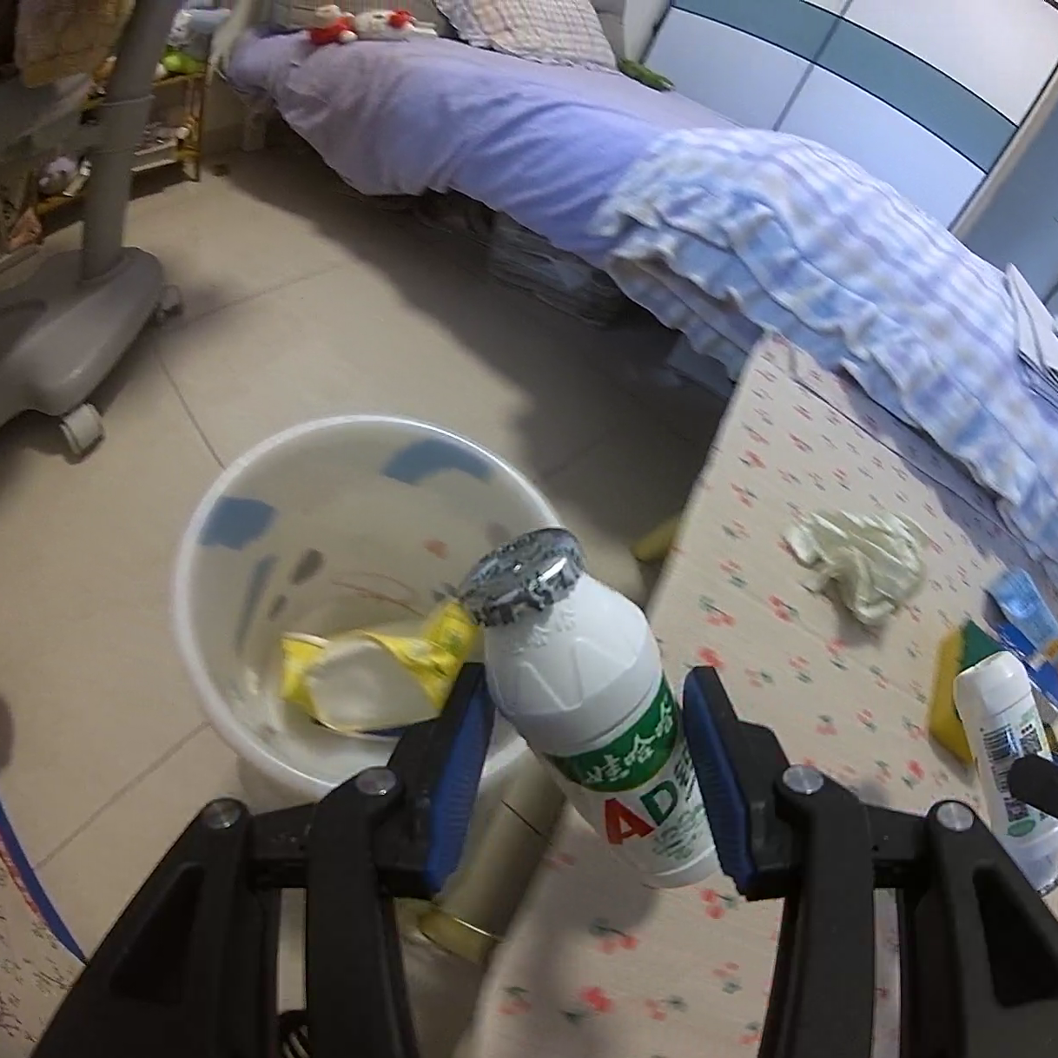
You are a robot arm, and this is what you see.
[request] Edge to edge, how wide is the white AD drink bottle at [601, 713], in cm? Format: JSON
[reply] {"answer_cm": 3.1}
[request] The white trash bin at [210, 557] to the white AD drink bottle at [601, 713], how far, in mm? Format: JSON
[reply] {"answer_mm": 199}
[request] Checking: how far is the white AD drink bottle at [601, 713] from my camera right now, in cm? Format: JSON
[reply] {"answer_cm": 9.3}
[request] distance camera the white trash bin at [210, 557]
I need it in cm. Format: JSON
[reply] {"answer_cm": 19.4}
